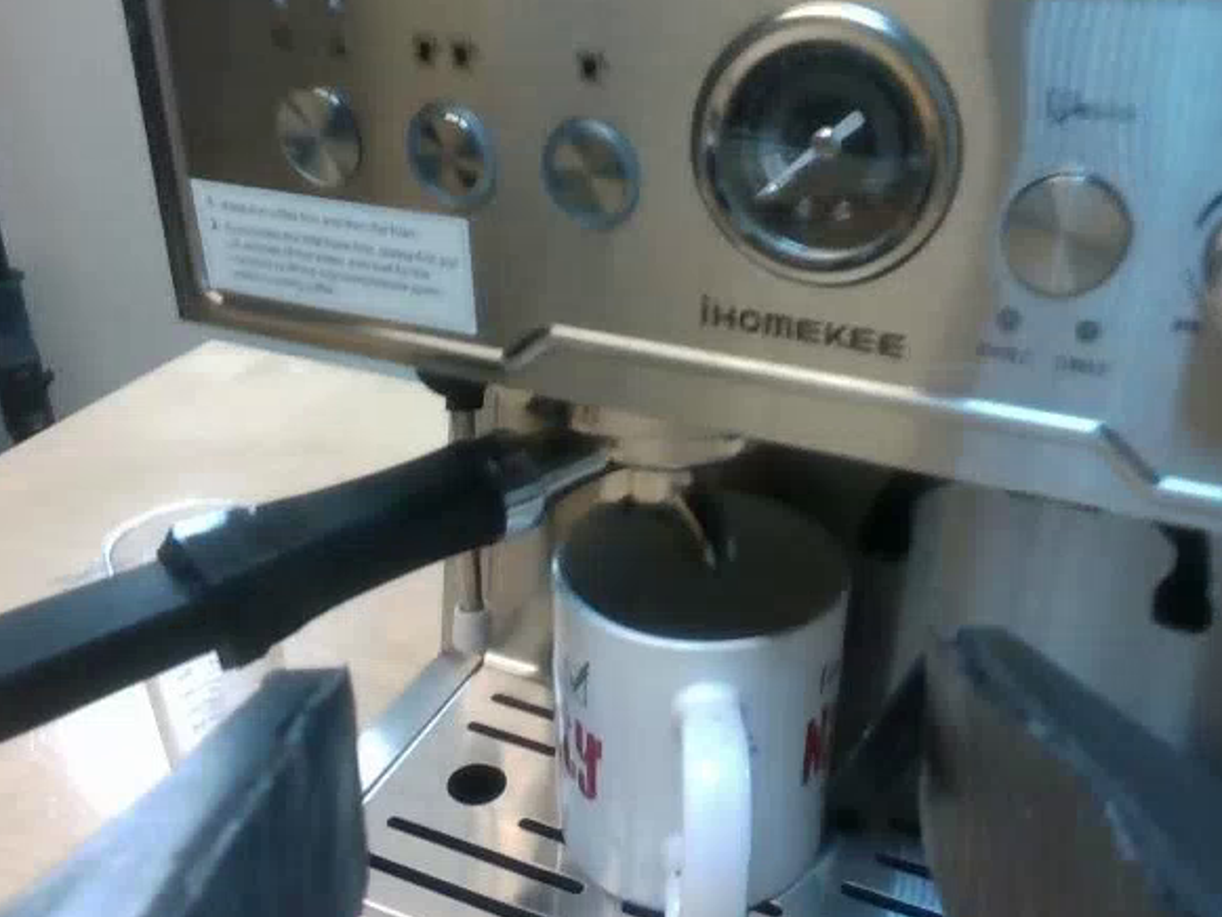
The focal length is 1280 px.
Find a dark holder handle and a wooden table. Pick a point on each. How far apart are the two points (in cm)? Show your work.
Dark holder handle: at (249, 571), depth ≈ 26.2 cm
Wooden table: at (165, 423), depth ≈ 73.5 cm
Difference across the image ≈ 18.9 cm
Depth difference = 73.5 − 26.2 = 47.3 cm
Total distance = √(difference across the image² + depth difference²) = √(18.9² + 47.3²) = 50.9 cm
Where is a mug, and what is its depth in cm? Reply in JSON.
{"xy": [701, 697], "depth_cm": 31.7}
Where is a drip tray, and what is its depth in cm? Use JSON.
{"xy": [438, 749], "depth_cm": 41.7}
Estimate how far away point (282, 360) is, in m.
0.807
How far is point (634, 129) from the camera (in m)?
0.233
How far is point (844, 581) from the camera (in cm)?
33.9
